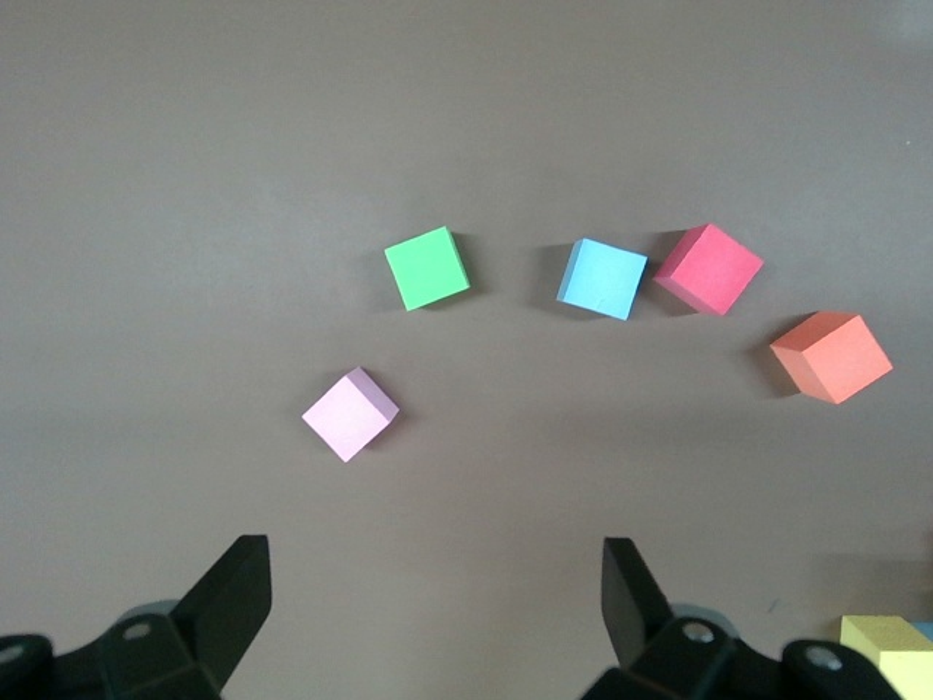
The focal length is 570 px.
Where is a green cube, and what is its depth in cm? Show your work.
Pixel: (426, 263)
Edge pixels: (395, 280), (459, 256)
Apparent span = √((459 − 395)² + (280 − 256)²) = 68 px
Physical span ≈ 6.3 cm
Distance = focal length × physical span ÷ apparent span = 570 × 6.3 ÷ 68 = 52.8 cm
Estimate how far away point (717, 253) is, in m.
0.505
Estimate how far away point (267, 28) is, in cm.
55.0
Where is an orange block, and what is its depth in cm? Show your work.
Pixel: (831, 356)
Edge pixels: (807, 320), (855, 391)
Apparent span = √((855 − 807)² + (391 − 320)²) = 86 px
Physical span ≈ 8.0 cm
Distance = focal length × physical span ÷ apparent span = 570 × 8.0 ÷ 86 = 53.0 cm
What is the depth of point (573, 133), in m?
0.553
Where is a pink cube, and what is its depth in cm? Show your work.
Pixel: (707, 270)
Edge pixels: (677, 246), (739, 292)
Apparent span = √((739 − 677)² + (292 − 246)²) = 77 px
Physical span ≈ 7.0 cm
Distance = focal length × physical span ÷ apparent span = 570 × 7.0 ÷ 77 = 51.8 cm
